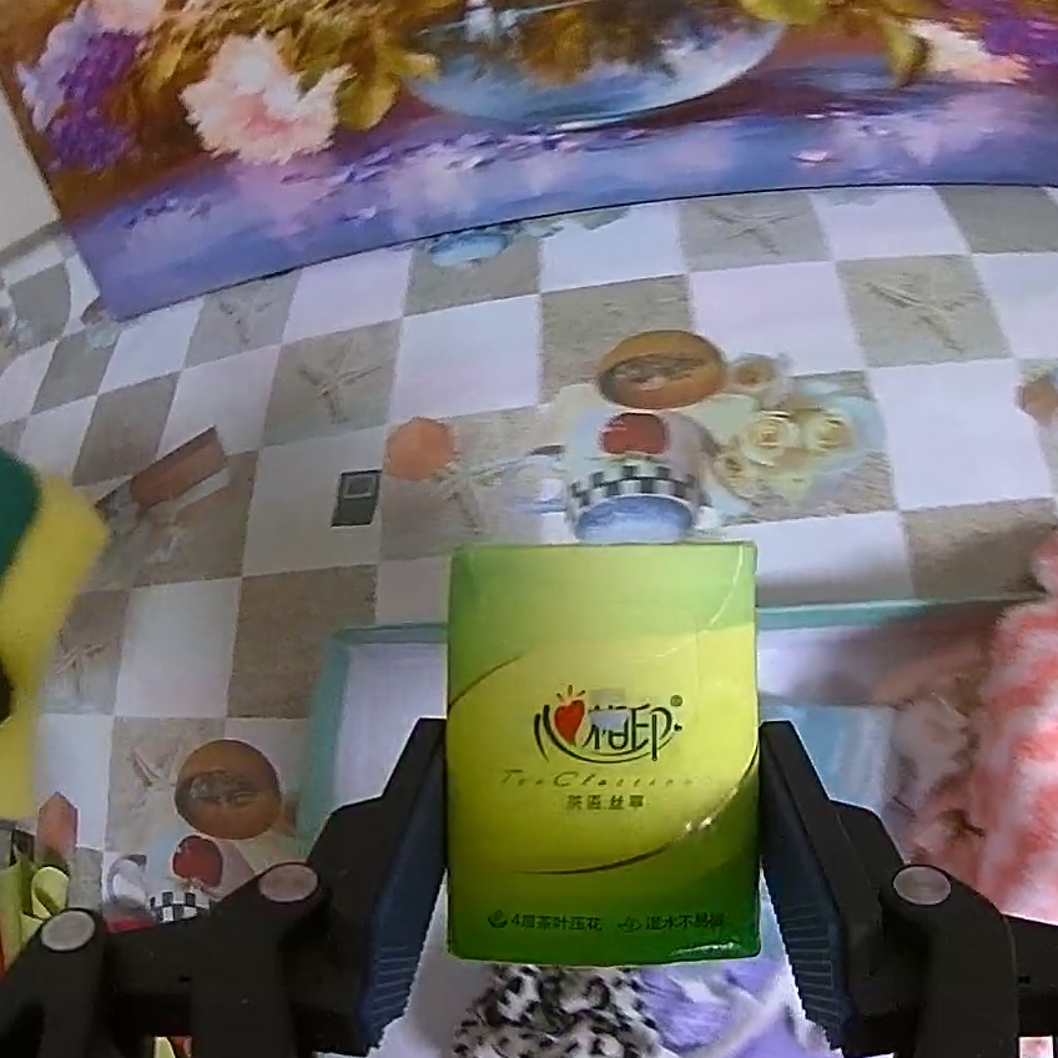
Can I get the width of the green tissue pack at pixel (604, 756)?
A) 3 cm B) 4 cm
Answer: B
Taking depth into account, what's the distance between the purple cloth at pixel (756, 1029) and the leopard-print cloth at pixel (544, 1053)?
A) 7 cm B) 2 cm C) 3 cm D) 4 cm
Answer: A
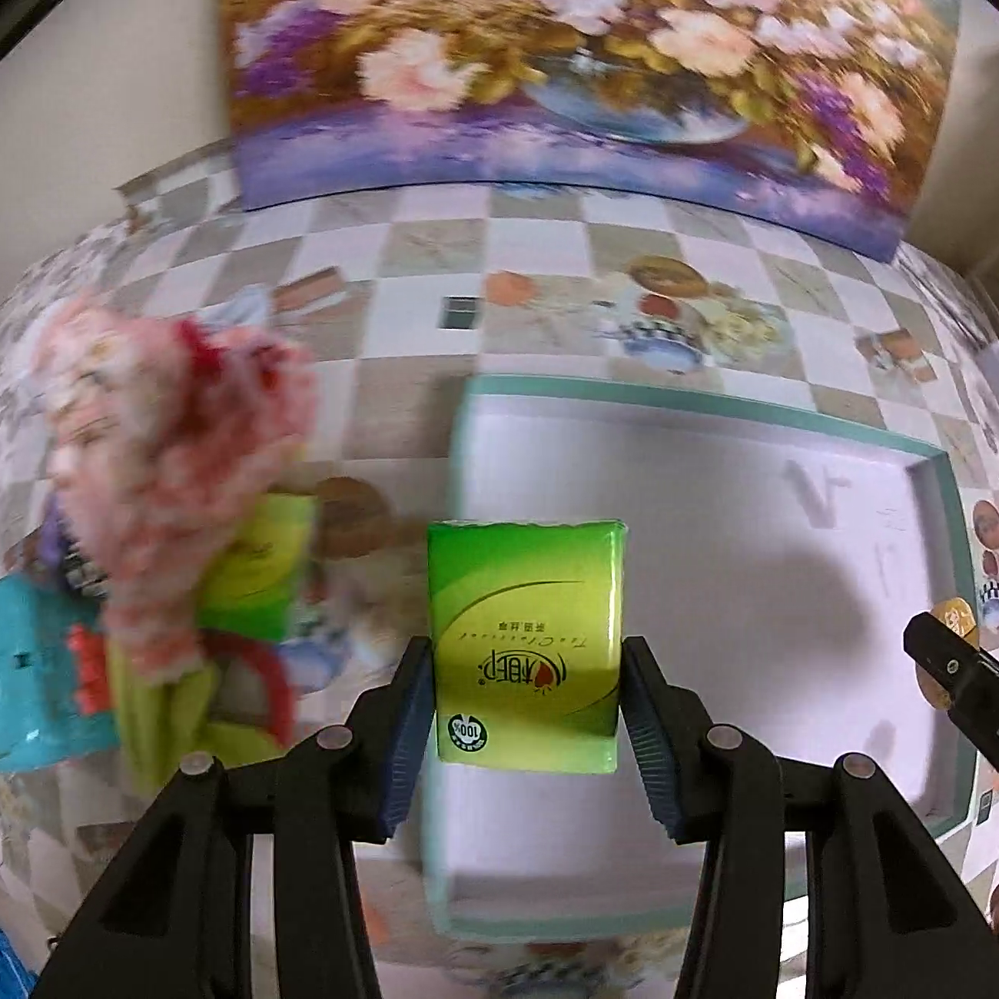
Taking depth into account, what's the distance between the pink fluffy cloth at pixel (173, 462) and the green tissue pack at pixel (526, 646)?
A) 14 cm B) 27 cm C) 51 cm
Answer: A
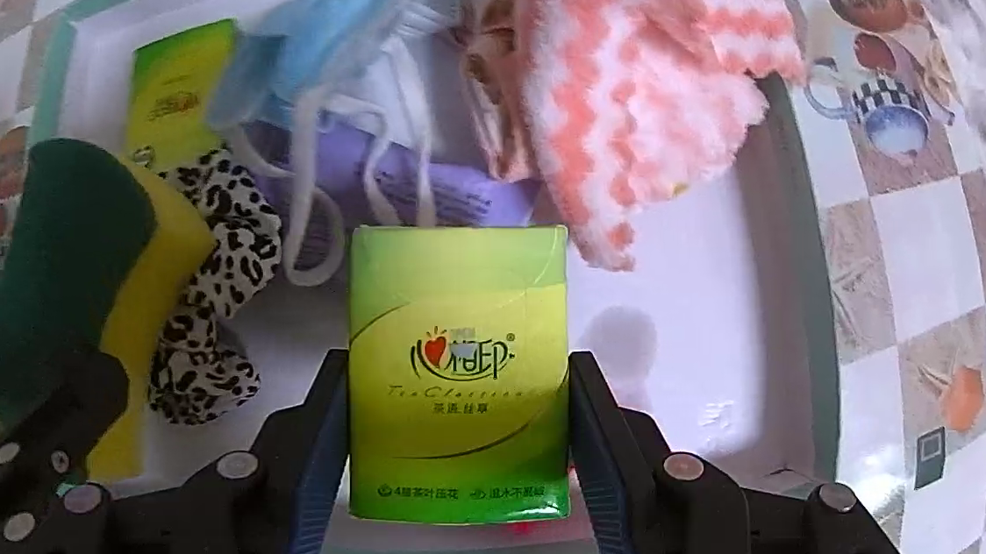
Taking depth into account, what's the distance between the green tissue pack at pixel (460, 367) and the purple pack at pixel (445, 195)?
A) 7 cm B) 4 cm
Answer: A
